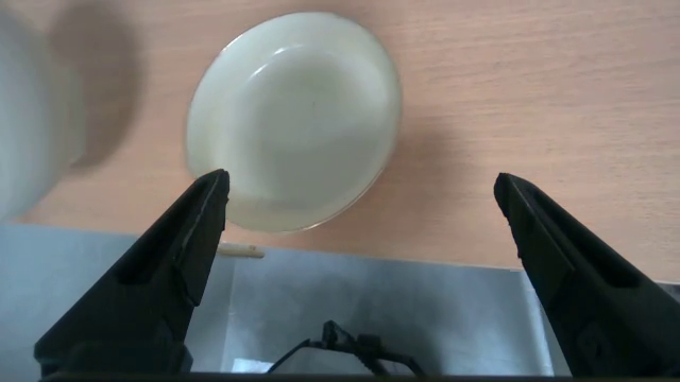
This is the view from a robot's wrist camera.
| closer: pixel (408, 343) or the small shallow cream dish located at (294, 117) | The small shallow cream dish located at (294, 117) |
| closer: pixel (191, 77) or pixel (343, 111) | Pixel (343, 111) |
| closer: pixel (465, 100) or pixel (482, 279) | Pixel (465, 100) |
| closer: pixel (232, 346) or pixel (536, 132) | Pixel (536, 132) |
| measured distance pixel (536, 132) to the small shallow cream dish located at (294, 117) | 0.162 metres |
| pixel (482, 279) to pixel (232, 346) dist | 0.779 metres |
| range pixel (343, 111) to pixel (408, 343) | 0.835 metres |
